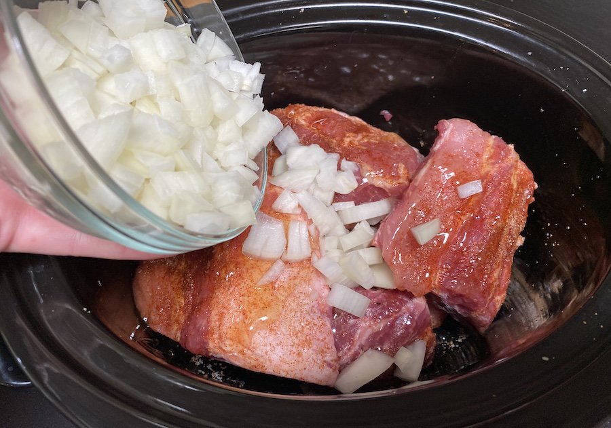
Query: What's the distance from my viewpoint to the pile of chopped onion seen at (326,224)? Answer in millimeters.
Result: 360mm
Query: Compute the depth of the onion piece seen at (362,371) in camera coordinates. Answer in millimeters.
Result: 335mm
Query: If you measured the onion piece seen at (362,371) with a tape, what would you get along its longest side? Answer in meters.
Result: 0.030m
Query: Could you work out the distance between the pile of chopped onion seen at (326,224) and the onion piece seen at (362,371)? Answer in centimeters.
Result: 7.6cm
